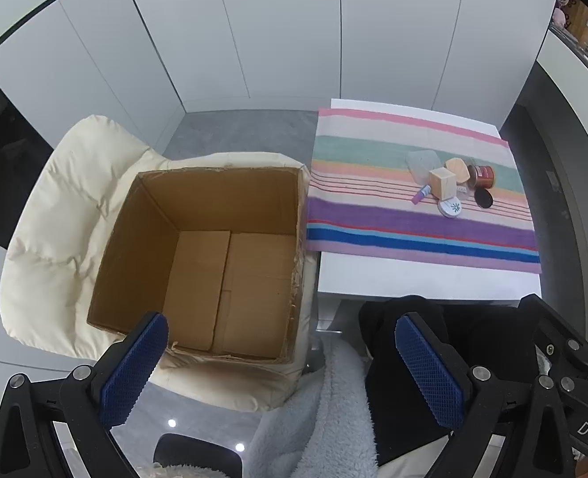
Prompt: I need to know which of the surface at (360, 396) and the surface at (224, 48) is farther from the camera.
Response: surface at (224, 48)

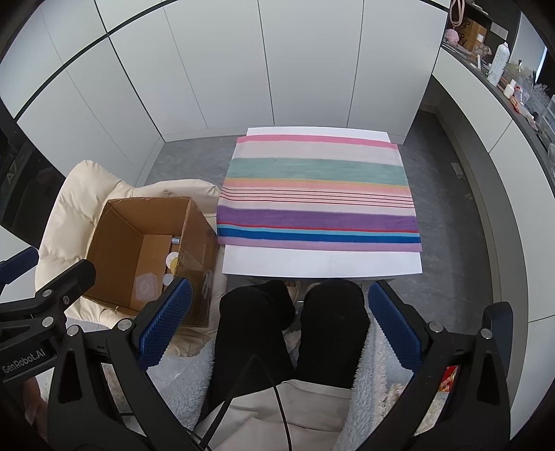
Prompt: I need to know which of the surface at (358, 267) and the surface at (130, 113) is farther from the camera.
Response: surface at (130, 113)

